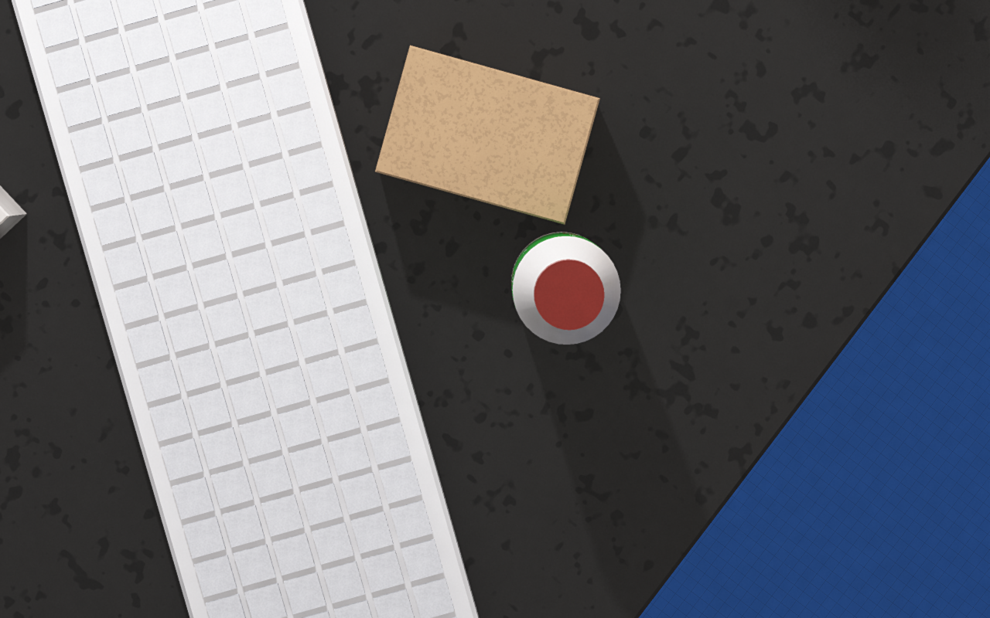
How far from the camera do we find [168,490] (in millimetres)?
1365

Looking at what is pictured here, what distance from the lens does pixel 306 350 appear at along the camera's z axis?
135.8 centimetres

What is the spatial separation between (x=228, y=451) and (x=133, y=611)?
3.63 inches

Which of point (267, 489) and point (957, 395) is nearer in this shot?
point (267, 489)

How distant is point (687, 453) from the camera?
54.26 inches

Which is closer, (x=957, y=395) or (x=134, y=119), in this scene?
(x=134, y=119)

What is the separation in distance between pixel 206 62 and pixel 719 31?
240mm

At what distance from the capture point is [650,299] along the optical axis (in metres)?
1.374

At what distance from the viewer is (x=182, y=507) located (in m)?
1.362

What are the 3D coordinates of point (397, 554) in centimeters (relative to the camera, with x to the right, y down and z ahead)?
(-4.6, 11.5, 136.6)

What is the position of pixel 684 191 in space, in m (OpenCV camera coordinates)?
(0.089, -0.055, 1.372)

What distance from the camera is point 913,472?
7.533 feet

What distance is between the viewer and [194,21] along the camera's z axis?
4.430 ft

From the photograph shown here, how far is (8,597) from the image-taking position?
4.531 ft

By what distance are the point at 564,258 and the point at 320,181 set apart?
5.86 inches

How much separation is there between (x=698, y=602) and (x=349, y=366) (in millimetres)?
988
